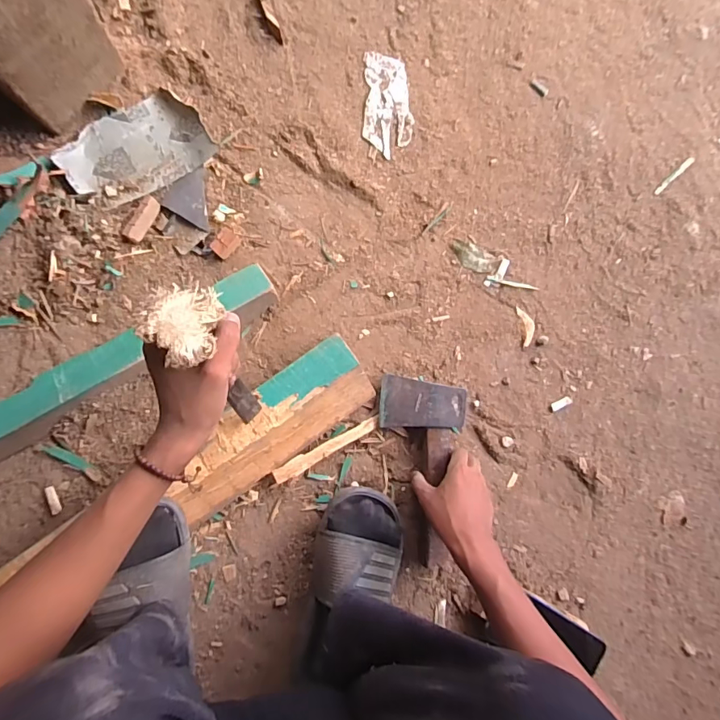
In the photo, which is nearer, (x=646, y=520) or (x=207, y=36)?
(x=207, y=36)

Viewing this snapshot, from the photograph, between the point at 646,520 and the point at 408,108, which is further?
the point at 646,520

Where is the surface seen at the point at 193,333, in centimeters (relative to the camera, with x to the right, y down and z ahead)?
(-12.4, -1.9, 34.4)

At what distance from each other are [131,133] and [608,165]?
63.7 centimetres

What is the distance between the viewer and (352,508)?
558mm

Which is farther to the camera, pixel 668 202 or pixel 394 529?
pixel 668 202

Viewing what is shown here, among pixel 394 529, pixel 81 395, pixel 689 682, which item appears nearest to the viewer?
pixel 81 395

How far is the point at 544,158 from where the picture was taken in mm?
648

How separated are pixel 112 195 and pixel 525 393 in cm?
58.8

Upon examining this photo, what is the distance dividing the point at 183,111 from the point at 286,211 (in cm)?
16.4

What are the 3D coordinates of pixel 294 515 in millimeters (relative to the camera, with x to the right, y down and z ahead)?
(-84, 199, 593)

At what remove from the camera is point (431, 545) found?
0.591 m

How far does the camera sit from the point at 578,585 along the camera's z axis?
66.2 centimetres

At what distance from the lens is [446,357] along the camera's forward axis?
24.88 inches

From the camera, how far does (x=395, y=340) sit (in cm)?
61.7

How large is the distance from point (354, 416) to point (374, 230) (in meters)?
0.246

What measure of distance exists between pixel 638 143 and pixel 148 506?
776mm

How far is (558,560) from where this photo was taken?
2.161 ft

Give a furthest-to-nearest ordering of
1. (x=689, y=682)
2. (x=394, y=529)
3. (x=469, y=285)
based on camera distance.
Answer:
(x=689, y=682), (x=469, y=285), (x=394, y=529)

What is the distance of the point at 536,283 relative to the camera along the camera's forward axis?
0.652 metres

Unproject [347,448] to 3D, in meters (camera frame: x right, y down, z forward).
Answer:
(-0.016, 0.115, 0.604)

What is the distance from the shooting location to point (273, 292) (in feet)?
1.860

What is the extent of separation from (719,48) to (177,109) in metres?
0.784
